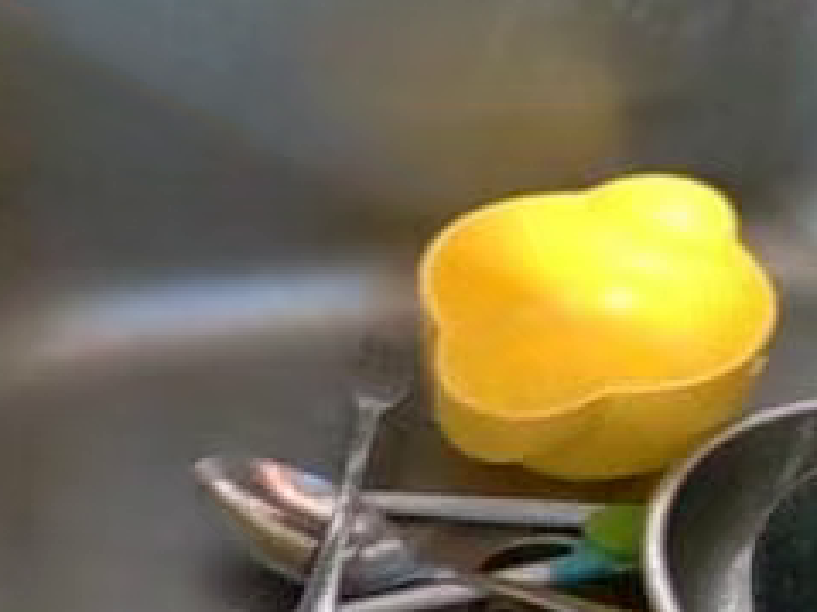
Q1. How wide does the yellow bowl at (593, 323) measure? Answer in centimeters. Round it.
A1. 11 centimetres.

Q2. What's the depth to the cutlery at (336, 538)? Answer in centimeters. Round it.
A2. 39 centimetres.

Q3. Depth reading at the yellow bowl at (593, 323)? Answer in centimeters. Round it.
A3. 42 centimetres.

